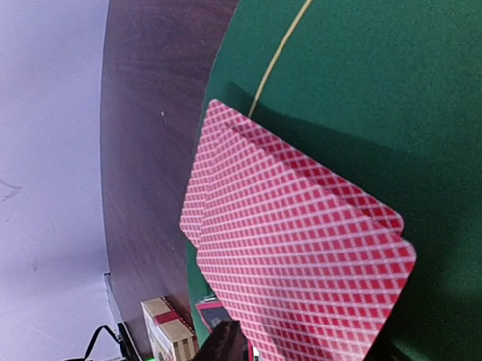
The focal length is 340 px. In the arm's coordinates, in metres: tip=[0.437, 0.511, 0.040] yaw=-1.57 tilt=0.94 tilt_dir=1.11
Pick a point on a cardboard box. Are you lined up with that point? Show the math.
Cardboard box: at (173, 336)
Spot straight below the gripper: (291, 338)
Error right in the image ≈ -0.130 m
Error up in the image ≈ -0.069 m
Image right, in the arm's axes = (cos(yaw), sin(yaw)) = (cos(-1.57), sin(-1.57)) = (0.001, -1.000)
Image up, in the arm's axes = (-sin(yaw), cos(yaw)) = (1.000, 0.001)
Move = error right × image right + error up × image up = -0.130 × (0.001, -1.000) + (-0.069) × (1.000, 0.001) = (-0.069, 0.130) m
Goal = tip + move = (0.437, 0.511) + (-0.069, 0.130) = (0.368, 0.641) m
Distance to move = √((-0.069)² + 0.130²) = 0.147 m
Lined up (within 0.02 m)? 0.147 ≥ 0.02, so no
